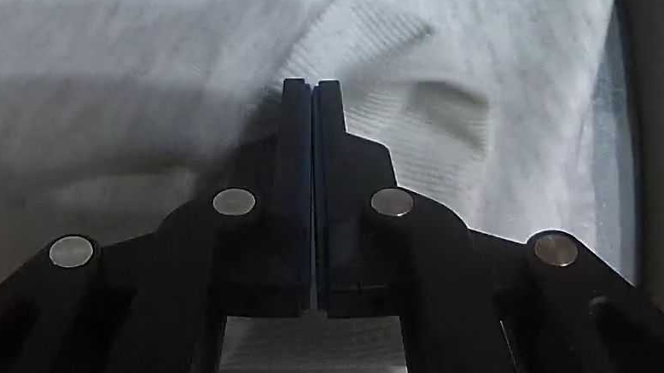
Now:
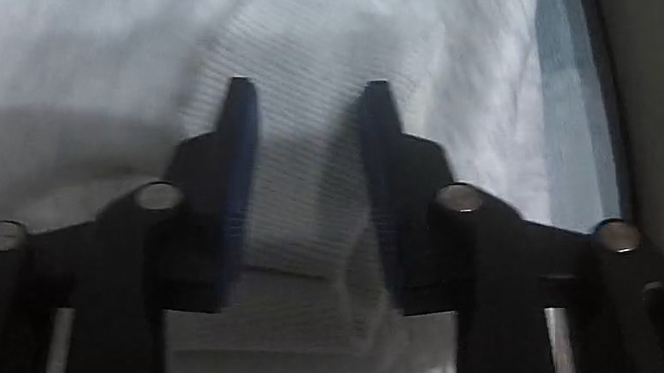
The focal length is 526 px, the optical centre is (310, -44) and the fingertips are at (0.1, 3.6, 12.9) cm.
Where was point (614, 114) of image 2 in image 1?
[637, 156]
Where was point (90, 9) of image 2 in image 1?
out of view
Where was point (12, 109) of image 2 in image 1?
[25, 66]
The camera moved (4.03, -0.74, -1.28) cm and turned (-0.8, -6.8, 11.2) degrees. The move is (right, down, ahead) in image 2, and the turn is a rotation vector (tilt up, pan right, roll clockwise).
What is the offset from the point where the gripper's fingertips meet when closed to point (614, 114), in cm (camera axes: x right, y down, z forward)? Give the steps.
Same point in image 1: (637, 156)
Lens distortion: too large to triangulate
Depth by eye ≈ 14.0 cm
Right of the camera ≈ 9.6 cm
Down from the camera ≈ 5.0 cm
Offset = (right, down, depth) − fingertips = (9.6, 5.0, 14.0) − (0.1, 3.6, 12.9) = (9.5, 1.4, 1.1) cm
Between the fingers? no
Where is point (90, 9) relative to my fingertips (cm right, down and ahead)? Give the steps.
Same point in image 1: out of view, so can't triangulate
Depth by eye ≈ 14.5 cm
Right of the camera ≈ -6.5 cm
Down from the camera ≈ 1.6 cm
Offset = (right, down, depth) − fingertips = (-6.5, 1.6, 14.5) − (0.1, 3.6, 12.9) = (-6.6, -2.0, 1.6) cm
Between the fingers? no
